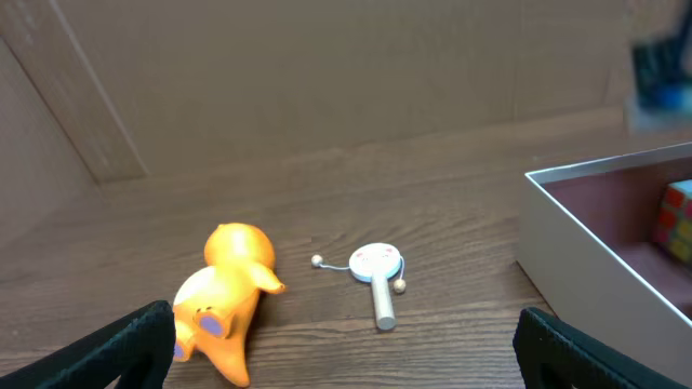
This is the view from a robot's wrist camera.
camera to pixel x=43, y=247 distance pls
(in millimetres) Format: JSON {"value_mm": 499}
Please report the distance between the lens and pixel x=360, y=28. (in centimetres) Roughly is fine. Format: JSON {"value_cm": 51}
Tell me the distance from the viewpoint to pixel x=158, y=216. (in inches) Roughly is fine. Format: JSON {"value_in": 20}
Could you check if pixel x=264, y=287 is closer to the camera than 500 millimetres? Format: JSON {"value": true}
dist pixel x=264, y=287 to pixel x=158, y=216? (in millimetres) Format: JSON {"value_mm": 323}
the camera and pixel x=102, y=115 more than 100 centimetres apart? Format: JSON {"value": false}
